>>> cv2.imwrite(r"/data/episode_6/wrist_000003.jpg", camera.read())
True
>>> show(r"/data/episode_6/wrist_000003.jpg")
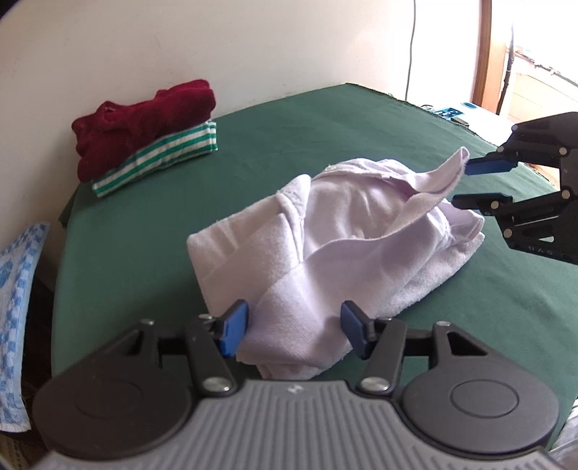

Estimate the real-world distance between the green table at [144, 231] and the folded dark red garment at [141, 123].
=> Roughly 19.0 centimetres in a straight line.
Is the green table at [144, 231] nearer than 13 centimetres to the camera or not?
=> no
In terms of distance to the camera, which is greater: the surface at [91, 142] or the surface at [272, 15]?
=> The surface at [272, 15], I'd say.
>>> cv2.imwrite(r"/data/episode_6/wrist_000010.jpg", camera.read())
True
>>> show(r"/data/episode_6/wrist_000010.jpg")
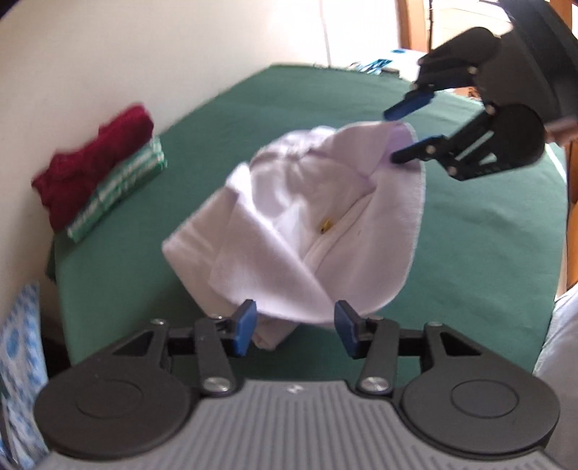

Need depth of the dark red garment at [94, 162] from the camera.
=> 36.1 centimetres or so.
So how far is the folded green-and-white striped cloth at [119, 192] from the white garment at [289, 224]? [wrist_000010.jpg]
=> About 37.9 centimetres apart.
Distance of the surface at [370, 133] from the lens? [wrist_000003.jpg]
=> Maybe 48.8 centimetres.
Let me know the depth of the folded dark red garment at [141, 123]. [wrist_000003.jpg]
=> Roughly 36.0 centimetres from the viewpoint.
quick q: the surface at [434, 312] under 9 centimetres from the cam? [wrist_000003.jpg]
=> no
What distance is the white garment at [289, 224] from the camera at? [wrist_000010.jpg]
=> Estimated at 24.5 centimetres.
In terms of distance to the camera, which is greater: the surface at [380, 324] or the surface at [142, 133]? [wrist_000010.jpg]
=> I'd go with the surface at [142, 133].
